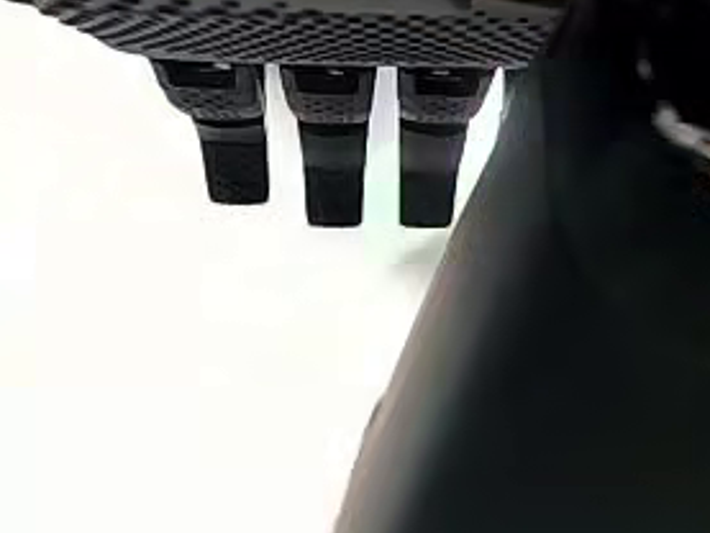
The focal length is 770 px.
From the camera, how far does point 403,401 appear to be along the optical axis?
7.7 cm

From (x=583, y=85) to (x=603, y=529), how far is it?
3.7 centimetres

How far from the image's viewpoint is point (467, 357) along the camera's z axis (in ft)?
0.22

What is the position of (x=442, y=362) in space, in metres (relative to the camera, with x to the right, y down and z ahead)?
(0.008, 0.009, 0.070)

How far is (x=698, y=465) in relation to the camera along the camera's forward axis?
2.41 inches

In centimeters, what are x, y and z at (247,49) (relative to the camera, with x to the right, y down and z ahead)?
(-1.3, -2.6, 9.3)

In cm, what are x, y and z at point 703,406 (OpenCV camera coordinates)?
(2.7, 1.1, 5.9)

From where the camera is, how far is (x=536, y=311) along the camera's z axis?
62 mm

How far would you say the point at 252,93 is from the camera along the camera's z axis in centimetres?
15.9

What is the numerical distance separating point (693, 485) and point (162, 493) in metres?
0.36

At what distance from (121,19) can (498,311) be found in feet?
0.16

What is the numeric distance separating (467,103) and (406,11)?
0.20 meters

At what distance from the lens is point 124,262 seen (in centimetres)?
46.5

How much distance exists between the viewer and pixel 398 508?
76 mm

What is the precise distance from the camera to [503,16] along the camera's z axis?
6.8 centimetres

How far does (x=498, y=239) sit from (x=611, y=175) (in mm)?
12

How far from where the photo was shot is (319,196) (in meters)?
0.17
